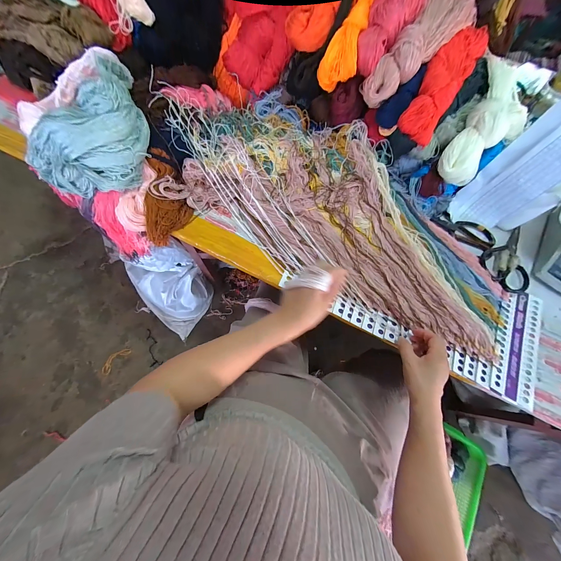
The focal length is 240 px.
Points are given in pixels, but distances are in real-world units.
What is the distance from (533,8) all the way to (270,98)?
196.2 centimetres

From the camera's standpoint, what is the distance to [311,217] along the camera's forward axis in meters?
0.531

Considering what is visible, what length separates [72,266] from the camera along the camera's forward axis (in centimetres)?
114.7

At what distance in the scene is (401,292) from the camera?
48.3 cm

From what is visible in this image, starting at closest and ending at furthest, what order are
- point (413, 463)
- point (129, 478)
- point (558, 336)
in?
point (129, 478) < point (413, 463) < point (558, 336)

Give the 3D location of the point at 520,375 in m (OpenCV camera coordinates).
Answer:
(0.457, 0.181, 0.459)

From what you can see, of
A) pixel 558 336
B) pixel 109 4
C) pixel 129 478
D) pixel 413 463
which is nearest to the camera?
pixel 129 478

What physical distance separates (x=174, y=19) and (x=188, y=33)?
0.032 meters

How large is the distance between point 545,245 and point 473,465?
0.766 meters

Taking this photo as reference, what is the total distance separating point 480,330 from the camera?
1.543ft

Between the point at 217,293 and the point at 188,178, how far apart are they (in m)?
0.668

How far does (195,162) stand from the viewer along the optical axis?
20.64 inches

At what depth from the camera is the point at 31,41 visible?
570mm

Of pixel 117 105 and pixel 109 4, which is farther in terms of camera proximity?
pixel 109 4

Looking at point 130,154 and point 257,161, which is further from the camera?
point 257,161

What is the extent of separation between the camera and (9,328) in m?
1.050

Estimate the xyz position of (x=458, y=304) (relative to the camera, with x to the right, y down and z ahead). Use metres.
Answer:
(0.357, 0.048, 0.482)

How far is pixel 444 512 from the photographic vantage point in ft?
1.055

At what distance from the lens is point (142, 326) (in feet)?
3.506

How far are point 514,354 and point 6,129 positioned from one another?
1.351 meters

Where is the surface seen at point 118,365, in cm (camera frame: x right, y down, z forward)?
(-66.8, 35.1, 99.2)

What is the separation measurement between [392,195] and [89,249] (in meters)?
1.326
